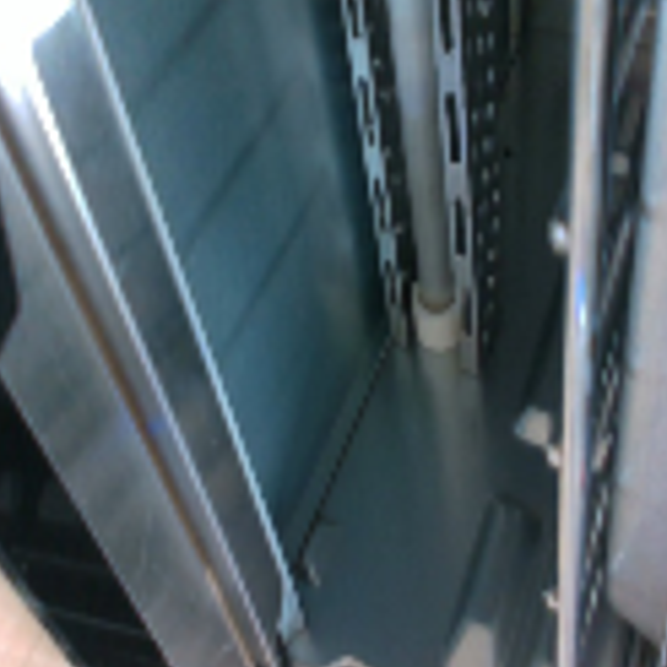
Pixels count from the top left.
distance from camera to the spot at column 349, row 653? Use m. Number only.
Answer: 0.173
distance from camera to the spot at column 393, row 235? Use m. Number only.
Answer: 0.202
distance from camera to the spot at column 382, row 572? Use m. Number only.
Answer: 0.183
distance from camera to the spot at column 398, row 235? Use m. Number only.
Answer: 0.204
